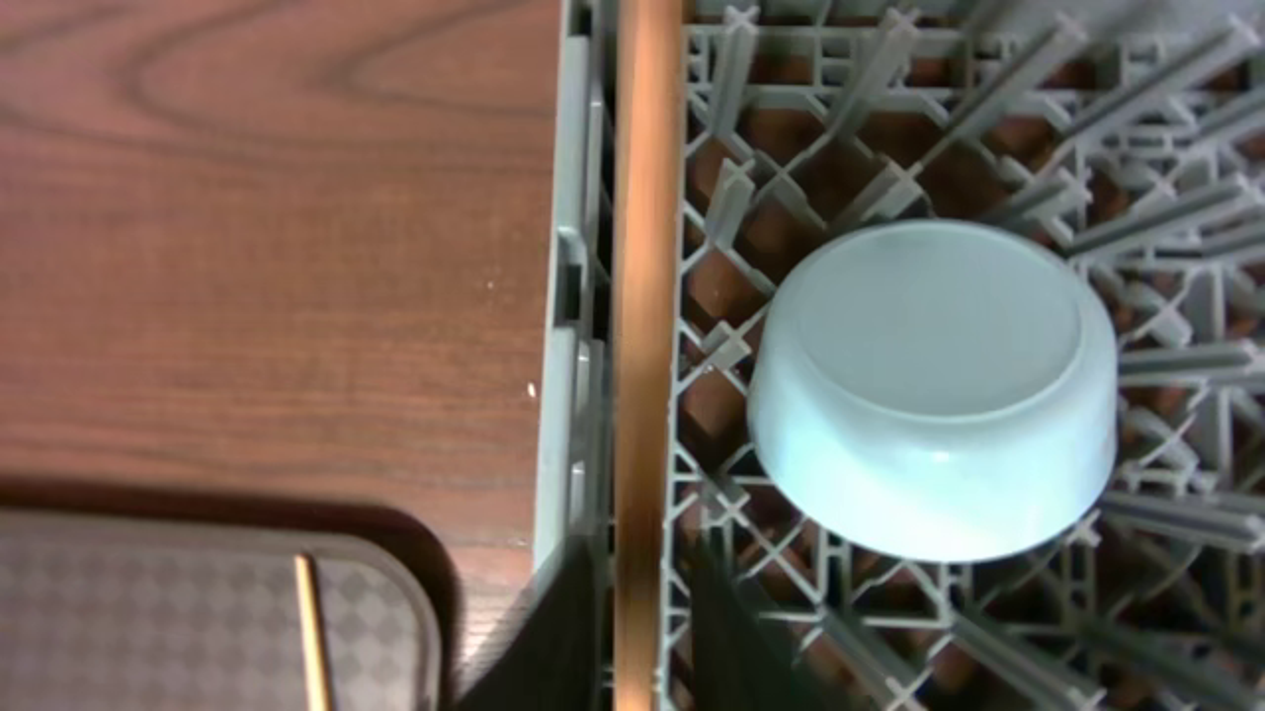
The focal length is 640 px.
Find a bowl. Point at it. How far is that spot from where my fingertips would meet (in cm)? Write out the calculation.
Where the fingertips would meet: pixel (625, 588), depth: about 9.5 cm
Bowl: pixel (933, 397), depth: about 17.6 cm
Ahead = object depth - fingertip depth = 17.6 - 9.5 = 8.1 cm
Right of the fingertips: about 8.5 cm
Down from the fingertips: about -2.2 cm
Distance = sqrt(ahead^2 + right^2 + down^2) = sqrt(8.1^2 + 8.5^2 + (-2.2)^2) = 11.9 cm
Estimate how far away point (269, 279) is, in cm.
30.7
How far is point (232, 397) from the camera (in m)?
0.302
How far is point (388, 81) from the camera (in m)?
0.314
